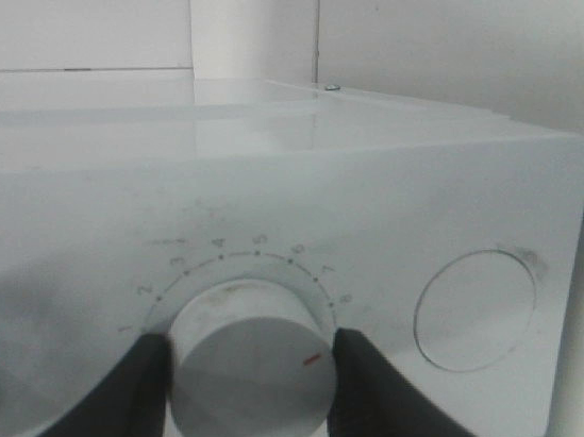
Operator: How far forward along the gripper's axis does the round flush button sit relative to the gripper's fingertips (cm)?
Robot: 2.0 cm more.
Operator: how far is the hand from the numbered dial at the finger tips
Measure in cm.
Robot: It measures 1.1 cm.
Operator: Where is the round flush button left-right relative to the gripper fingers, and how far (cm)?
Robot: Best guess: 6.0 cm to the right.
